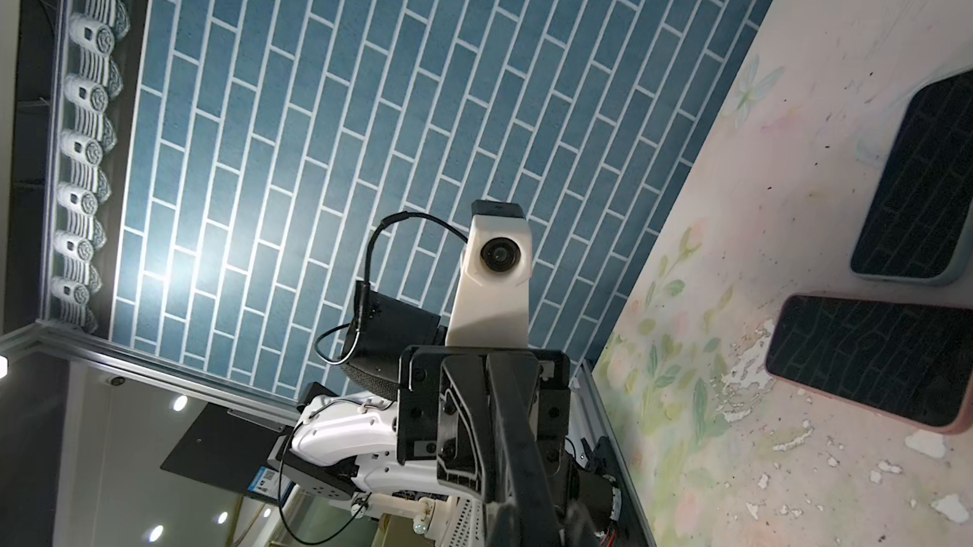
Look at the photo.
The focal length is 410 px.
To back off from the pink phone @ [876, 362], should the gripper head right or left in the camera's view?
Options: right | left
left
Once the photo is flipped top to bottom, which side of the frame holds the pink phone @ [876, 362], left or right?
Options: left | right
right
